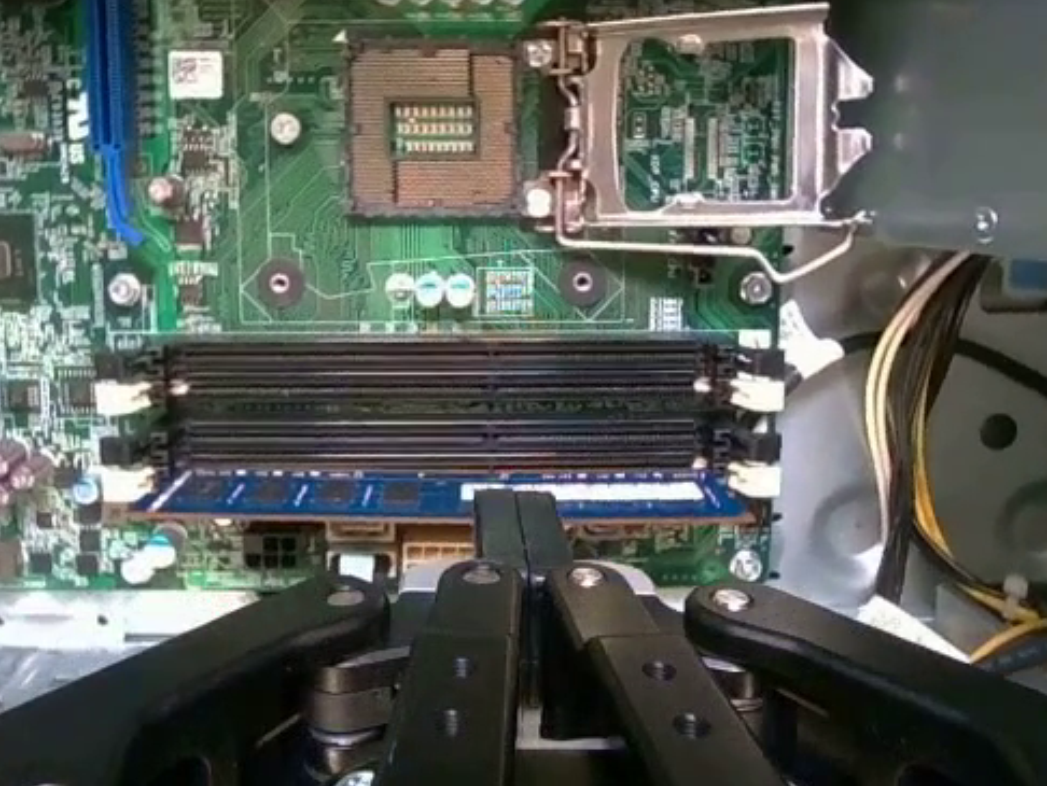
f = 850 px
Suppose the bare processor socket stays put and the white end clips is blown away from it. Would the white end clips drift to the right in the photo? no
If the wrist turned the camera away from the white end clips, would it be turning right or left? right
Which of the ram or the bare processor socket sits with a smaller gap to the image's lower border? the ram
